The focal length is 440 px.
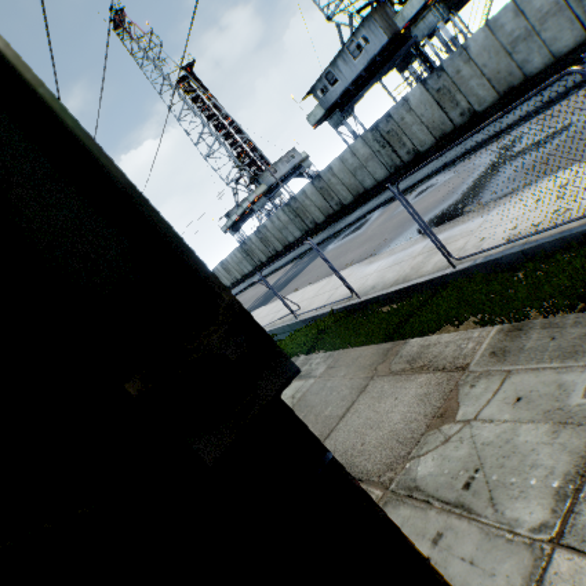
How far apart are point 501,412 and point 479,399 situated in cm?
45

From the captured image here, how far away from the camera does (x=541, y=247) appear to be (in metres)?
7.73

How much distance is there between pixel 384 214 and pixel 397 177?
542 cm

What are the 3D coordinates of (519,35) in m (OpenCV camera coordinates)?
(8.73, -10.03, 18.14)

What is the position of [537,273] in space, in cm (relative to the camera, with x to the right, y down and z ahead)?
(388, -30, 741)

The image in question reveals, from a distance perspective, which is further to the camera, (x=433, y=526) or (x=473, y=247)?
(x=473, y=247)

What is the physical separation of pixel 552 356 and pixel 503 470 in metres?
1.60

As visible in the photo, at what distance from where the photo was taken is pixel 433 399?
240 inches

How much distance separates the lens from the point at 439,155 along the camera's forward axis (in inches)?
310

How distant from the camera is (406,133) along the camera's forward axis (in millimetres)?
24073

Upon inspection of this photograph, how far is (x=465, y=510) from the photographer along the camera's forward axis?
14.0ft

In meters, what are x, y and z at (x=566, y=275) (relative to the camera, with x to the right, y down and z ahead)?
(3.73, -0.24, 6.41)

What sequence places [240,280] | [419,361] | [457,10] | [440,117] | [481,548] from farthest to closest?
[240,280] > [457,10] > [440,117] > [419,361] > [481,548]

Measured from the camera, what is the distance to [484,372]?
581 centimetres

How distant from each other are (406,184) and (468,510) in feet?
69.2

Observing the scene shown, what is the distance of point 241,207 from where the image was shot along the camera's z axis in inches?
2202

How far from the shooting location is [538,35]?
58.2 feet

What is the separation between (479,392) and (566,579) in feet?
8.19

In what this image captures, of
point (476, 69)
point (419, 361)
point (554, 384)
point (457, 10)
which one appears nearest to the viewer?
point (554, 384)

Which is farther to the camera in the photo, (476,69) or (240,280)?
(240,280)

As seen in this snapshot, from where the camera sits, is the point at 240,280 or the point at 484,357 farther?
the point at 240,280

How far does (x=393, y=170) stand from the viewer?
26.2 metres

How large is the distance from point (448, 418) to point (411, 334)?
3.06 meters
